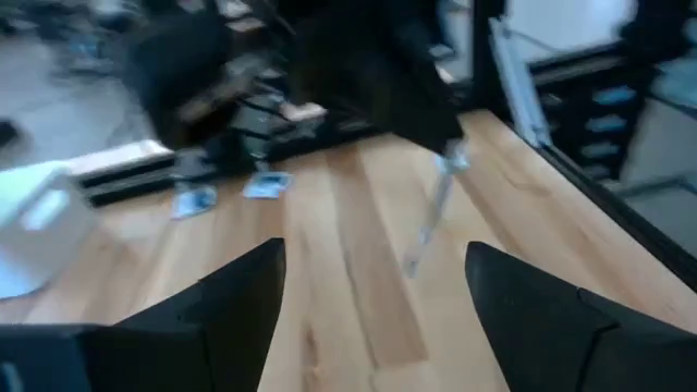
The camera sees the surface at (589,69) at a depth of 0.46 m.
The camera sees the surface at (437,346) at a depth of 0.24 m.
From the camera's viewpoint, the farther of the surface at (223,70) and the surface at (456,284) is the surface at (456,284).
